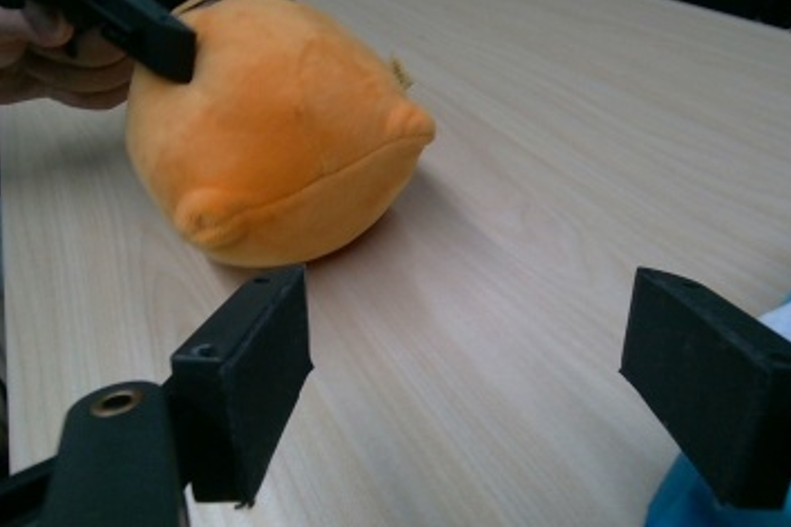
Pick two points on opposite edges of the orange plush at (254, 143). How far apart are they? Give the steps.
True size ≈ 10.4 cm
Edge pixels: (184, 233), (344, 30)
Size in the image = √((344 - 184)² + (233 - 30)²) = 258 px
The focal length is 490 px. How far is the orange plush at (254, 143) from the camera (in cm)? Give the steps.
Depth = focal length × true size / size in the image = 490 × 10.4 / 258 = 19.8 cm
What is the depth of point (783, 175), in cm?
27.5
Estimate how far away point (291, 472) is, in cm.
16.8
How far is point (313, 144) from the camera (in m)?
0.187
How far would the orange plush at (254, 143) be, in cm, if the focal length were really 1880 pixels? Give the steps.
Depth = focal length × true size / size in the image = 1880 × 10.4 / 258 = 75.8 cm
